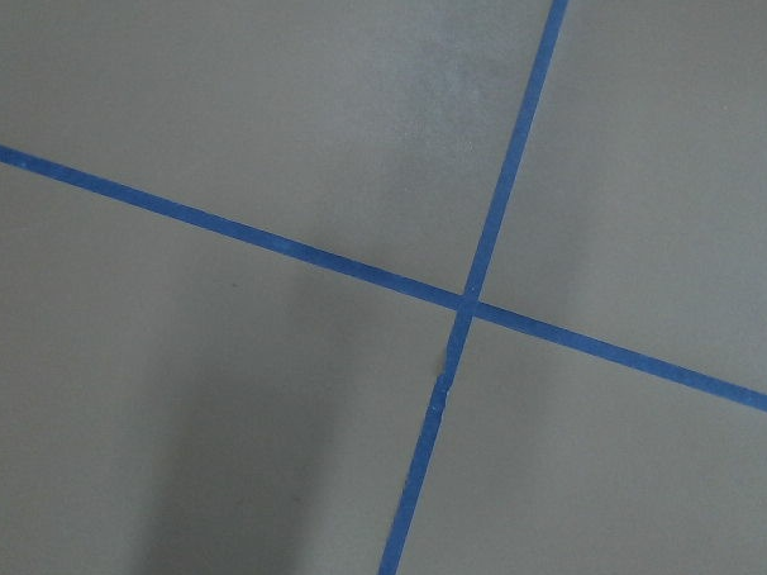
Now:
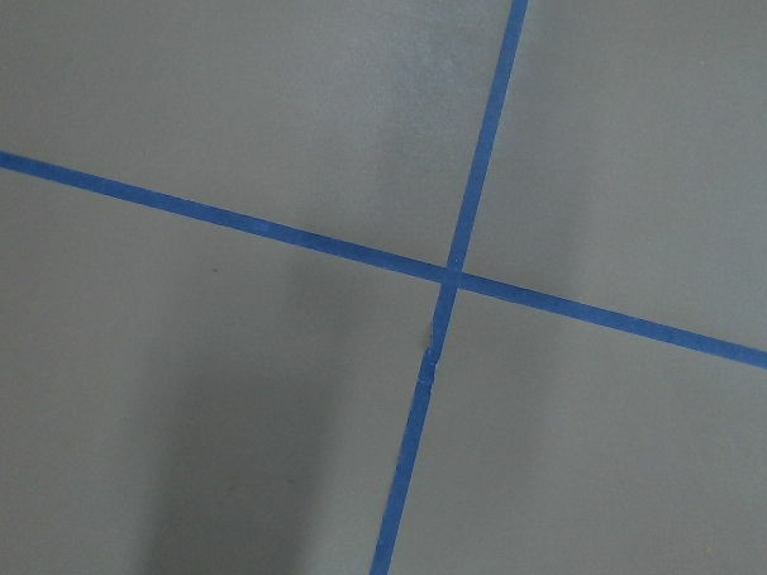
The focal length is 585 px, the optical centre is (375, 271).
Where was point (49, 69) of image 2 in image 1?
[83, 76]
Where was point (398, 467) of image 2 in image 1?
[404, 491]
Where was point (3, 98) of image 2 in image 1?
[35, 102]
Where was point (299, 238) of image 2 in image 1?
[319, 258]
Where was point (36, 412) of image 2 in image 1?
[50, 415]
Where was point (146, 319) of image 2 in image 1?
[164, 330]
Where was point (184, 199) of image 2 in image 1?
[208, 213]
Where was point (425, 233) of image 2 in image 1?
[444, 260]
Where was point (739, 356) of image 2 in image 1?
[747, 400]
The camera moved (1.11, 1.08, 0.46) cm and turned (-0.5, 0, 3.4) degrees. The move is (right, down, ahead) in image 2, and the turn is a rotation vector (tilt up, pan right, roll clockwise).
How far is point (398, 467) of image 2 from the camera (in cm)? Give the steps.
Match in image 1: (404, 491)
Lens distortion: small
Corrected for the turn = (404, 491) rotated by (0.5, 0, -3.4) degrees = (417, 483)
Shift in x = 417 − 398 = 19 px
Pixels from centre = 417 − 375 = 42 px
Depth = (focal length × move right − pixels from centre × move ahead) ÷ shift = (585 × 1.11 − 42 × 0.46) ÷ 19 = (649.35 − 19.32) ÷ 19 = 630.03 ÷ 19 = 33.2 cm
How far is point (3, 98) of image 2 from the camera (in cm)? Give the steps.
Match in image 1: (35, 102)
Lens distortion: small
Corrected for the turn = (35, 102) rotated by (0.5, 0, -3.4) degrees = (25, 117)
Shift in x = 25 − 3 = 22 px
Pixels from centre = 25 − 375 = -350 px
Depth = (focal length × move right − pixels from centre × move ahead) ÷ shift = (585 × 1.11 − (-350) × 0.46) ÷ 22 = (649.35 − (-161)) ÷ 22 = 810.35 ÷ 22 = 36.8 cm
